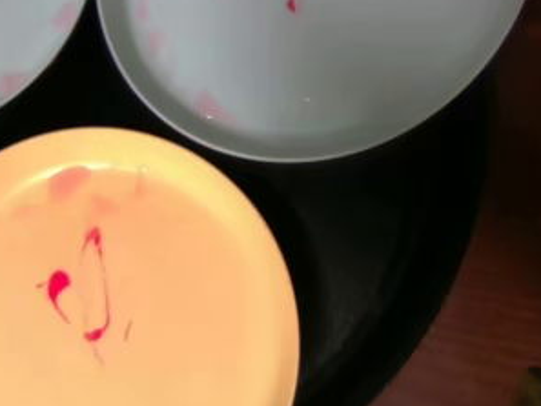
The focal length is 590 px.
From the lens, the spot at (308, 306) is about 25.7 cm away.
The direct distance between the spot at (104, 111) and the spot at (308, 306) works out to 13.0 cm.
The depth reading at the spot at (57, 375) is 24.1 cm.
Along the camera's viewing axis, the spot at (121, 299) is 24.7 cm out.
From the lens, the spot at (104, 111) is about 27.4 cm away.
